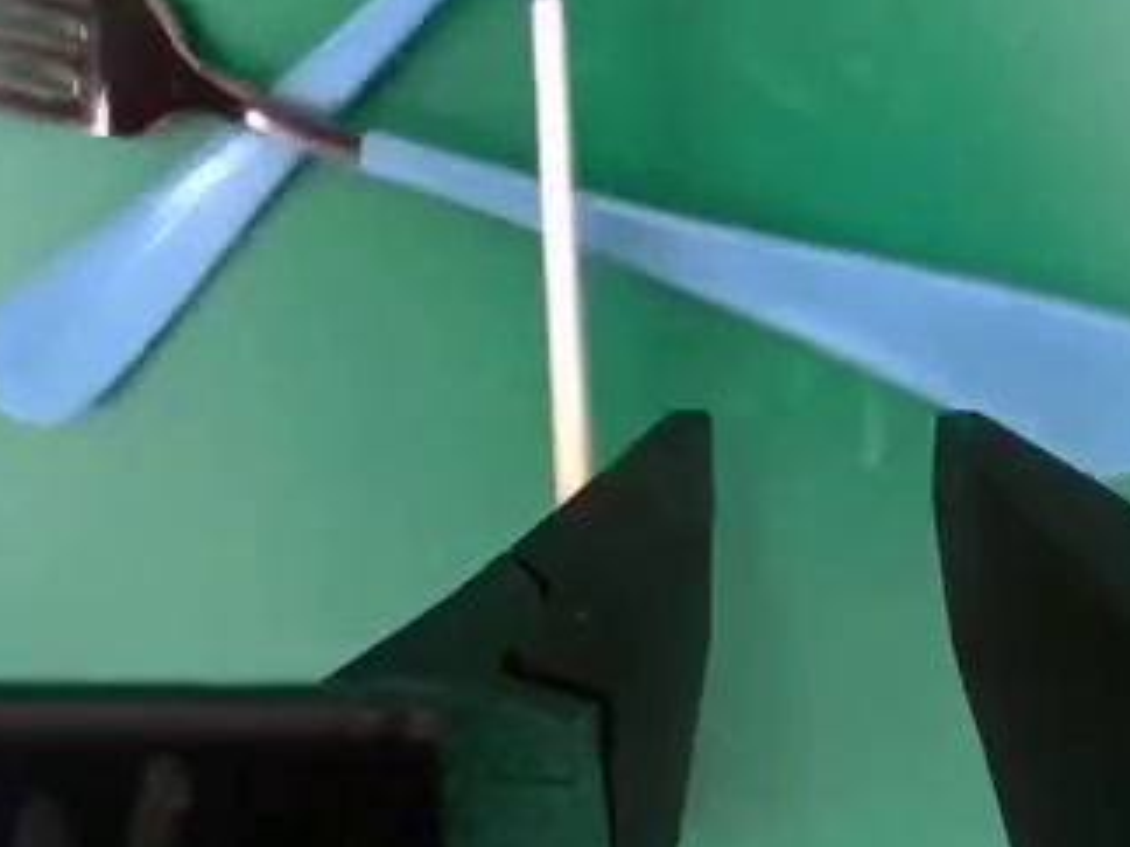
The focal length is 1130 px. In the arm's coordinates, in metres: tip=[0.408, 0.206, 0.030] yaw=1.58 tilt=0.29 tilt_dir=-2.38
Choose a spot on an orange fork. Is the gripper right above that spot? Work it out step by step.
Orange fork: pixel (554, 299)
Spot straight below the gripper: (855, 381)
Gap right in the picture ≈ -0.037 m
Gap up in the picture ≈ 0.010 m
Picture right, in the arm's axes = (cos(yaw), sin(yaw)) = (cos(1.58), sin(1.58)) = (-0.009, 1.000)
Picture up, in the arm's axes = (-sin(yaw), cos(yaw)) = (-1.000, -0.009)
Move = gap right × picture right + gap up × picture up = -0.037 × (-0.009, 1.000) + 0.010 × (-1.000, -0.009) = (-0.010, -0.037) m
Target = tip + move = (0.408, 0.206) + (-0.010, -0.037) = (0.398, 0.169) m
Distance to move = √((-0.010)² + (-0.037)²) = 0.038 m
Lined up (within 0.02 m)? 0.038 ≥ 0.02, so no
